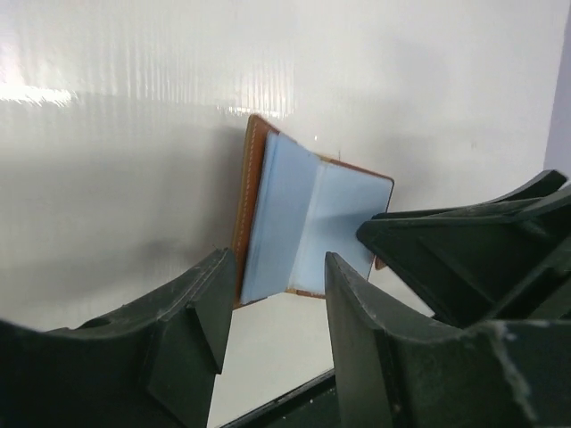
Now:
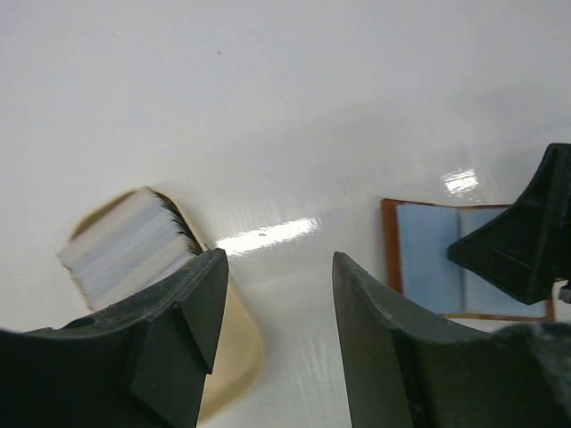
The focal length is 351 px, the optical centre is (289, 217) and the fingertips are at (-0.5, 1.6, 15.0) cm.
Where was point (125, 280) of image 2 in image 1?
out of view
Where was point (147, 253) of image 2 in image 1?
out of view
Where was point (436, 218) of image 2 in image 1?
[303, 165]
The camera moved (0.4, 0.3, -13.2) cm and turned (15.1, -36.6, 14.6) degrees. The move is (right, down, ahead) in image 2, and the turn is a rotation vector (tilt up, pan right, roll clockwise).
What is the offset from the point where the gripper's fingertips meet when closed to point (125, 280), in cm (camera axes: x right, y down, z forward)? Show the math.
In image 1: out of view, so can't triangulate
Depth by eye ≈ 25.8 cm
Right of the camera ≈ -12.2 cm
Down from the camera ≈ 4.7 cm
From the fingertips = (right, down, depth) - fingertips = (-12.2, 4.7, 25.8) - (-0.5, 1.6, 15.0) = (-11.7, 3.1, 10.8) cm
Between the fingers? no
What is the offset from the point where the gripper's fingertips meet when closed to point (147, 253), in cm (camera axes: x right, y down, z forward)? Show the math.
In image 1: out of view, so can't triangulate
Depth by eye ≈ 26.1 cm
Right of the camera = (x - centre x) * depth / focal length = (147 - 289) * 26.1 / 351 = -10.6 cm
Down from the camera = (y - centre y) * depth / focal length = (253 - 217) * 26.1 / 351 = 2.7 cm
From the fingertips = (right, down, depth) - fingertips = (-10.6, 2.7, 26.1) - (-0.5, 1.6, 15.0) = (-10.1, 1.1, 11.1) cm
Between the fingers? no
